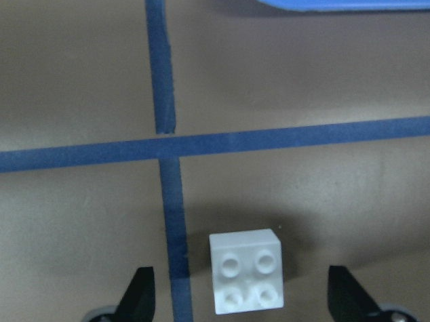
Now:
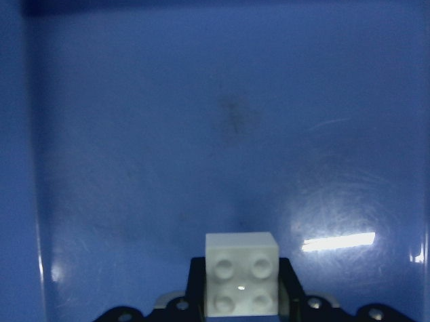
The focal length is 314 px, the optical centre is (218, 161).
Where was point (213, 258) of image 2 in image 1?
moved
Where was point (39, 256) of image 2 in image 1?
out of view
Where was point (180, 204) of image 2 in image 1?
out of view
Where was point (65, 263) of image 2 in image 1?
out of view
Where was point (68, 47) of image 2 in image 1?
out of view
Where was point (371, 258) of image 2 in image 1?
out of view
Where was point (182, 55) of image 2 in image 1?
out of view
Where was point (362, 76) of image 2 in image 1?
out of view
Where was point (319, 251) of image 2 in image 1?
out of view
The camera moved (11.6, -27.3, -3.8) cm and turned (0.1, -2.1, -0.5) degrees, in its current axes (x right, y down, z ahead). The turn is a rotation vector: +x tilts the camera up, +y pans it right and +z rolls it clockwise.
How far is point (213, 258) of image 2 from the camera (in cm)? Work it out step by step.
Match in image 1: it moved, so can't triangulate
Depth by eye ≈ 13.8 cm
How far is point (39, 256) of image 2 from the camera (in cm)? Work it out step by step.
Match in image 1: out of view, so can't triangulate
Depth by eye ≈ 17.7 cm
